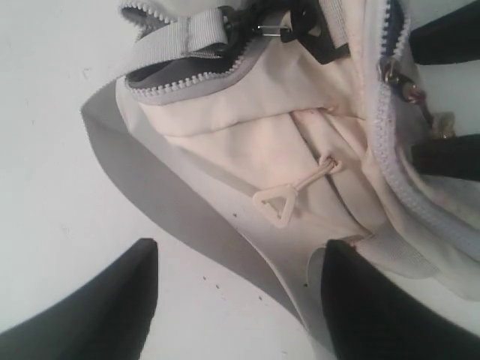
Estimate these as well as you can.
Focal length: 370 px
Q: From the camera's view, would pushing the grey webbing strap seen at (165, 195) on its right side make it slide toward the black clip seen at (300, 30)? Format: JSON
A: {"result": "no"}
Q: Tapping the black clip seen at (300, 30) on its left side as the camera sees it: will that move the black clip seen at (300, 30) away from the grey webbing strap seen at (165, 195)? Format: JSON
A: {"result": "yes"}
